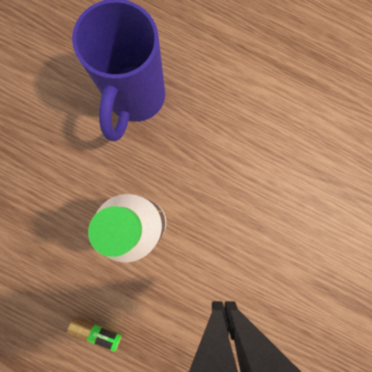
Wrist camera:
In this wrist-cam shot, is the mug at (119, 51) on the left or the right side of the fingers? left
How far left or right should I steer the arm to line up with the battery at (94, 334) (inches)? 4.5 in to the left
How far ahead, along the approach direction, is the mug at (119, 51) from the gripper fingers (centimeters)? ~8.6 cm
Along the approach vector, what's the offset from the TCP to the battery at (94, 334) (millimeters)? ~56 mm
